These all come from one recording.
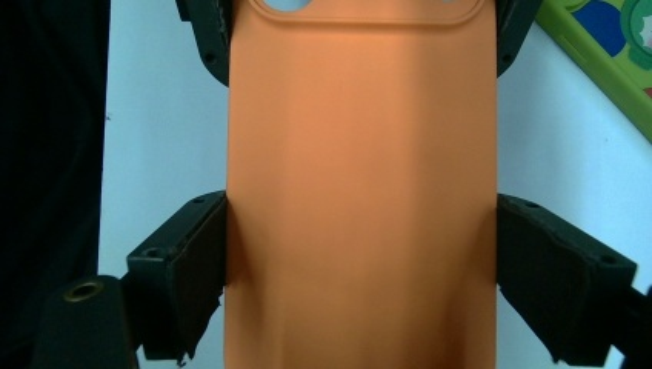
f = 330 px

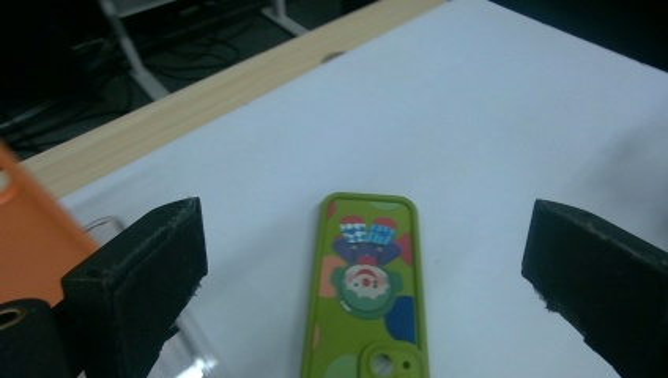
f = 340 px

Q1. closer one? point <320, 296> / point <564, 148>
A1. Point <320, 296>.

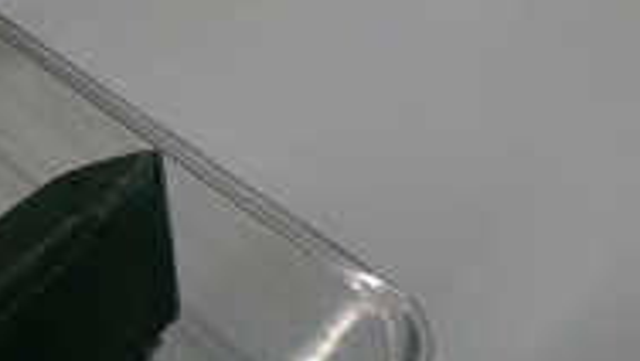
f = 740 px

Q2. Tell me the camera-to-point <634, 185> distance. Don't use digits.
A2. Twenty-one centimetres.

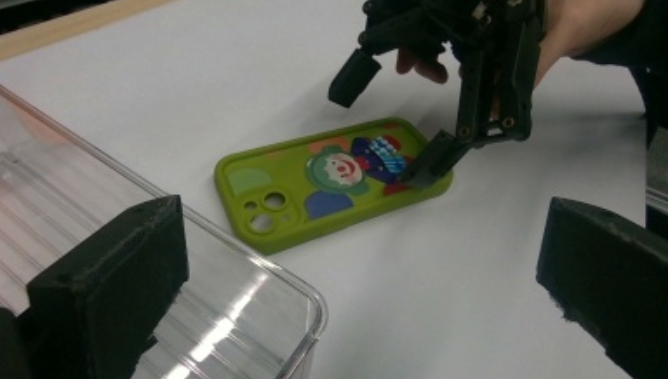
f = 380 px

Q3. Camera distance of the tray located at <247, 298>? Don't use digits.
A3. Nineteen centimetres.

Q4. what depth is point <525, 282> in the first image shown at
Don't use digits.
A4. Seven centimetres.

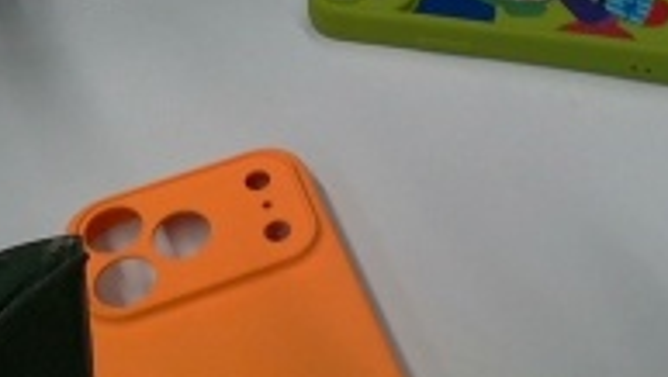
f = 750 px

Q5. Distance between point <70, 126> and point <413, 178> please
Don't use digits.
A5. Twelve centimetres.

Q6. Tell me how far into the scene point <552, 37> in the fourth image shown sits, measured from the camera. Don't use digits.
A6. Twenty-two centimetres.

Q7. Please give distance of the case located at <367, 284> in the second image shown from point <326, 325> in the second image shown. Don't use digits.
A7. Four centimetres.

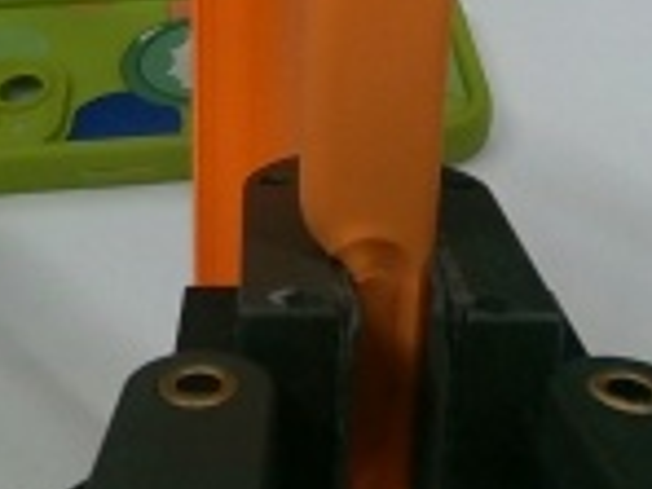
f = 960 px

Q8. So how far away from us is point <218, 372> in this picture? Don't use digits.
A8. Seven centimetres.

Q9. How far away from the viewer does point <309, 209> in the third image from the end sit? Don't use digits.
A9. Twenty-three centimetres.

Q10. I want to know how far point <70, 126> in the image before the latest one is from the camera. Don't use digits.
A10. Twenty-seven centimetres.

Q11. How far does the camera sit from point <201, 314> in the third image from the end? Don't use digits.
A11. Nineteen centimetres.

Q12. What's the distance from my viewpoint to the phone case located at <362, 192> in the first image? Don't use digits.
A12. Eight centimetres.

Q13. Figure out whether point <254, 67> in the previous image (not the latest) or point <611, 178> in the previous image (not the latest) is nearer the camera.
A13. Point <611, 178> in the previous image (not the latest).

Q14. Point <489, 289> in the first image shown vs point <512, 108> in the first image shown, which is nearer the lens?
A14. Point <489, 289> in the first image shown.

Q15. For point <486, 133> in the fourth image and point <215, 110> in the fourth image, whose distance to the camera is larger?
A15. Point <215, 110> in the fourth image.

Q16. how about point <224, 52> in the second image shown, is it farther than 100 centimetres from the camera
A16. Yes.

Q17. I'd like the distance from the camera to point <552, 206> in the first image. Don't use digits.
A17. Seventeen centimetres.

